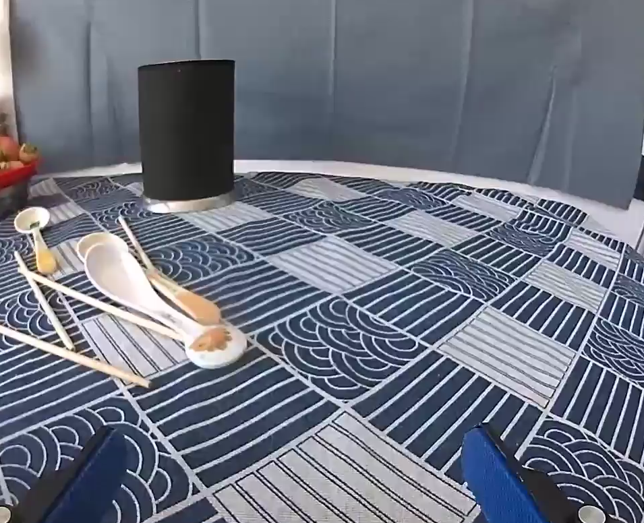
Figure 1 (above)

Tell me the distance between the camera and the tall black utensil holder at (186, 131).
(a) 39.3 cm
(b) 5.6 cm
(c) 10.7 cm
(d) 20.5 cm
a
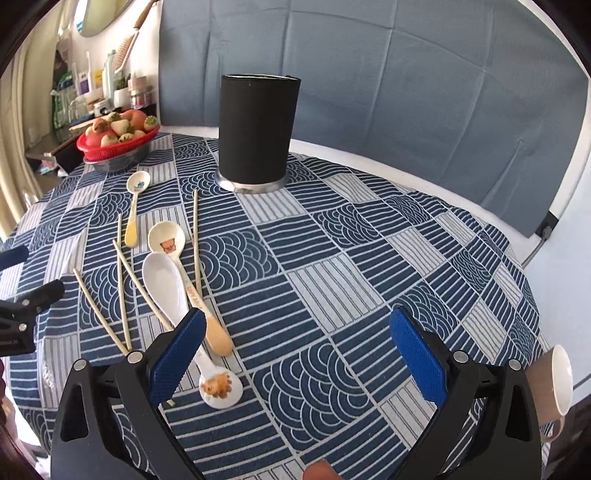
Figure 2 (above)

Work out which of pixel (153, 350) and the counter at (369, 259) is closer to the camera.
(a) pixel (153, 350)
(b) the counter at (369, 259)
a
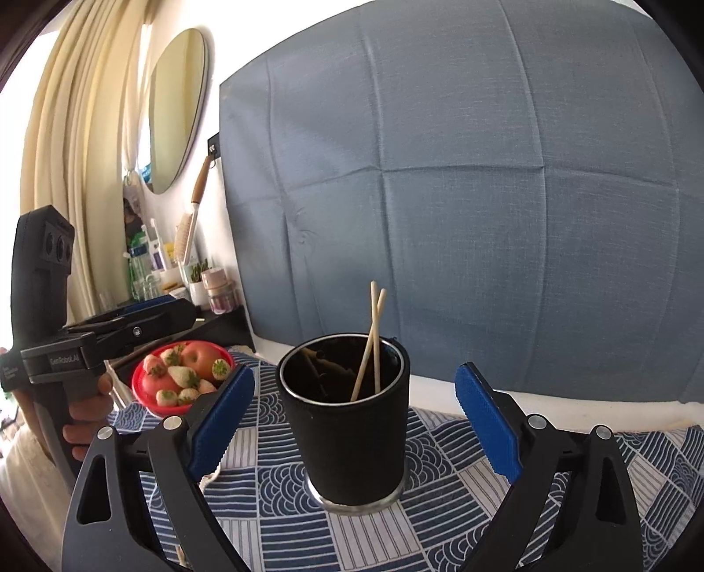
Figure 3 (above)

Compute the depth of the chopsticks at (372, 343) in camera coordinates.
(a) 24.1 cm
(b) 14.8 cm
a
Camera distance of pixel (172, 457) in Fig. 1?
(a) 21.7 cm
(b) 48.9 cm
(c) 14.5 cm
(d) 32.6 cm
c
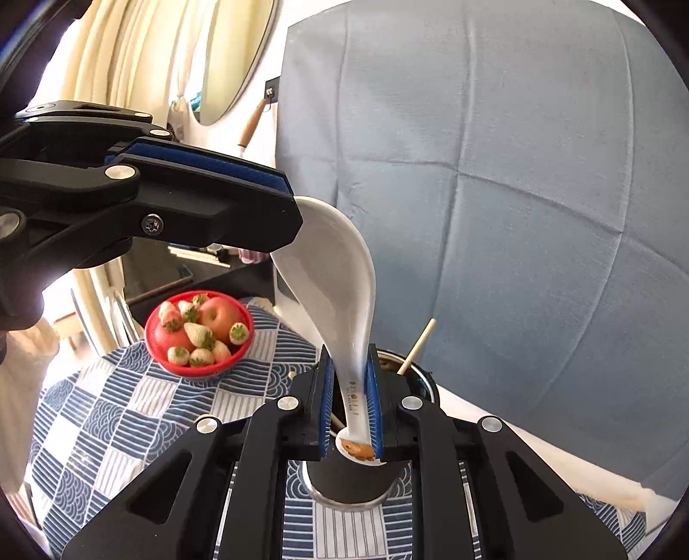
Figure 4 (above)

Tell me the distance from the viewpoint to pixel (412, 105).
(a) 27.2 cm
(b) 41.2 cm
a
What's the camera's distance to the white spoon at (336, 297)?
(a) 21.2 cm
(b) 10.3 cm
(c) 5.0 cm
b
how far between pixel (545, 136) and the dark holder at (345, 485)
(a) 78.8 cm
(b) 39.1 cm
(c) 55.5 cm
b
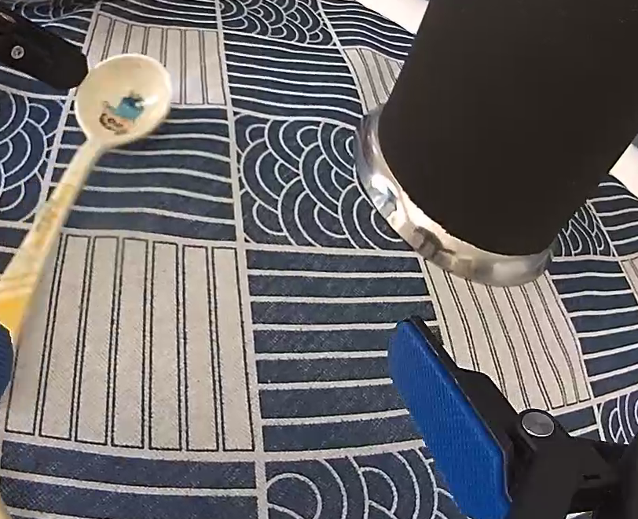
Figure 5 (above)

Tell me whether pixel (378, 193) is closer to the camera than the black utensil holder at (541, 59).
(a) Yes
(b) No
b
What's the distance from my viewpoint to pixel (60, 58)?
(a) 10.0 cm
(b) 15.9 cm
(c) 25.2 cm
b
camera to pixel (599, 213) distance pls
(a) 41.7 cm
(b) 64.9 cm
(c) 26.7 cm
c
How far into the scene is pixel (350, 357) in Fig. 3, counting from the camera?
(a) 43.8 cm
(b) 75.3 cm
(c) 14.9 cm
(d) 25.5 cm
d
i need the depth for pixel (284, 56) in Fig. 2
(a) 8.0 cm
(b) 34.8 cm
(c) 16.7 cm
b
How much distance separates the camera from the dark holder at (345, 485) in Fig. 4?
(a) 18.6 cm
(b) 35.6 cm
a
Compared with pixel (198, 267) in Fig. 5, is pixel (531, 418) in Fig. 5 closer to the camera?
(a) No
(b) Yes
b
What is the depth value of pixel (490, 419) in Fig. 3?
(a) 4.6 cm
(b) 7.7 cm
b
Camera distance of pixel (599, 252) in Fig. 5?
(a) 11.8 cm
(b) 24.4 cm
b
